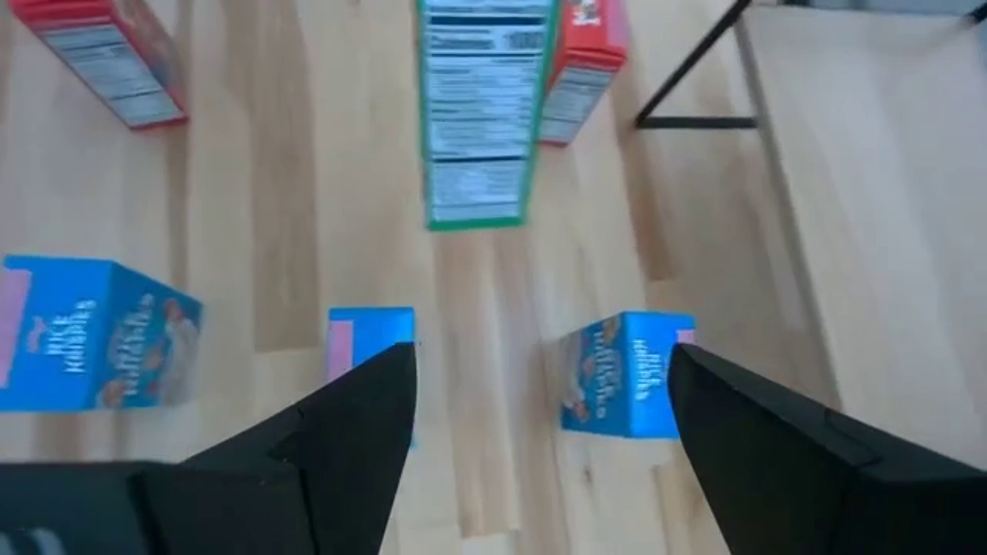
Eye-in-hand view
[INFO] finger alignment to the green box at <485, 37> (cm): left 1.5 and up 7.1
[INFO] the red box at <108, 37> offset from fingertips (cm): left 24.1, up 8.7 and forward 22.5
[INFO] TCP to the green box at <485, 37> along tool axis (cm): 6.4
